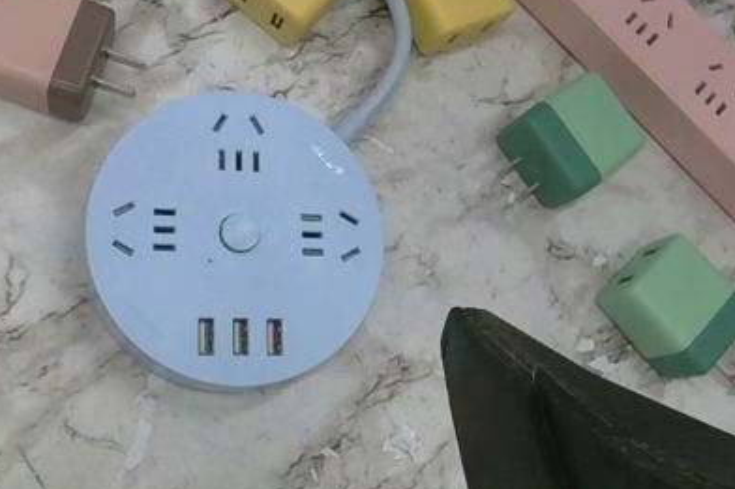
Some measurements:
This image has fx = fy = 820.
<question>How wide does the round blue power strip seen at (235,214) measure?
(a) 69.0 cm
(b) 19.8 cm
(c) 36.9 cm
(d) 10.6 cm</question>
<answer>(d) 10.6 cm</answer>
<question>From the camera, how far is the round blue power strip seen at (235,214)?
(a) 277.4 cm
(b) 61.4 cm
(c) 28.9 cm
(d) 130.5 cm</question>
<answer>(c) 28.9 cm</answer>
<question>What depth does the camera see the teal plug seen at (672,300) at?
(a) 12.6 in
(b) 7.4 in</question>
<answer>(a) 12.6 in</answer>
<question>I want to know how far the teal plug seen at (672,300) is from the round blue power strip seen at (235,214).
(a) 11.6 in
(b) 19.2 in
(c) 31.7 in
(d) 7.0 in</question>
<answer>(d) 7.0 in</answer>
